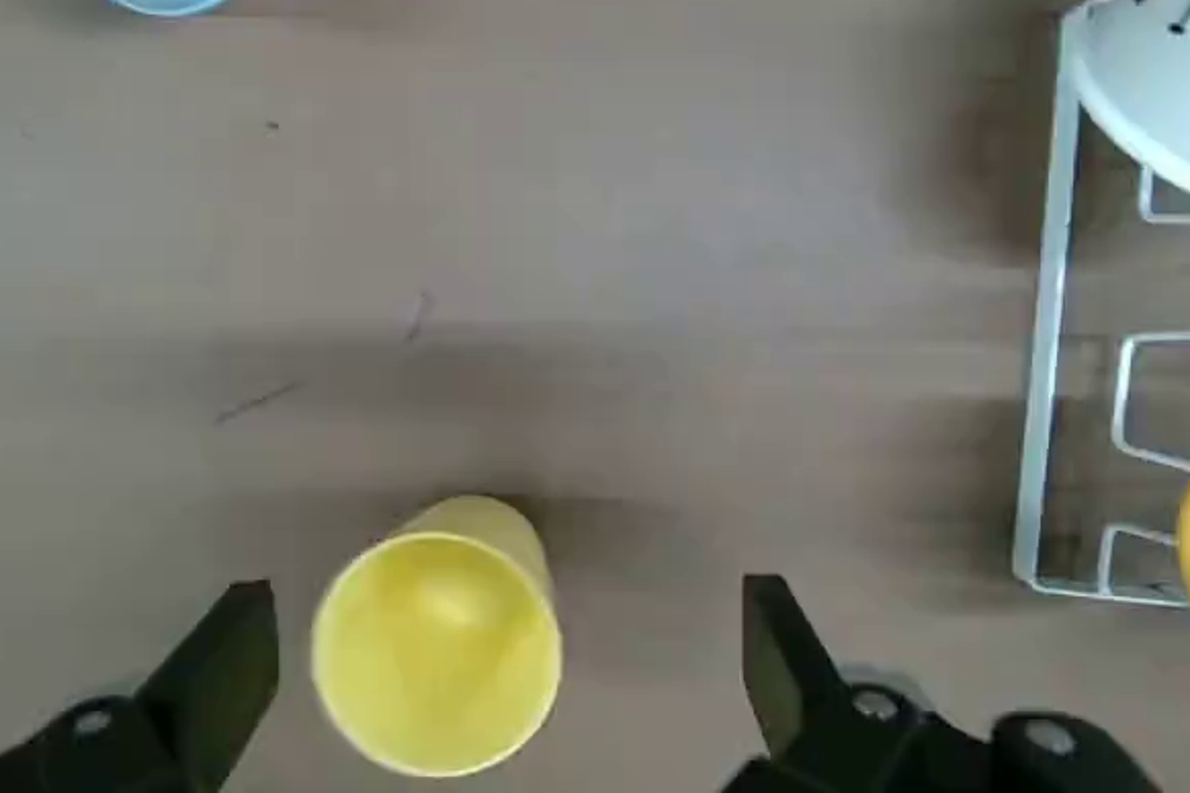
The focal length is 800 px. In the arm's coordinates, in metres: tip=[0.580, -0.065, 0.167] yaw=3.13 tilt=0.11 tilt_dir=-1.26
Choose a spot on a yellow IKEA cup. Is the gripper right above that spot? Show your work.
Yellow IKEA cup: at (437, 638)
Spot straight below the gripper: (553, 435)
Offset right in the image ≈ -0.044 m
Offset up in the image ≈ -0.074 m
Image right, in the arm's axes = (cos(yaw), sin(yaw)) = (cos(3.13), sin(3.13)) = (-1.000, 0.012)
Image up, in the arm's axes = (-sin(yaw), cos(yaw)) = (-0.012, -1.000)
Move = offset right × image right + offset up × image up = -0.044 × (-1.000, 0.012) + (-0.074) × (-0.012, -1.000) = (0.045, 0.073) m
New position = tip + move = (0.580, -0.065) + (0.045, 0.073) = (0.625, 0.008) m
Length of the move = √(0.045² + 0.073²) = 0.086 m
Lined up (within 0.02 m)? 0.086 ≥ 0.02, so no
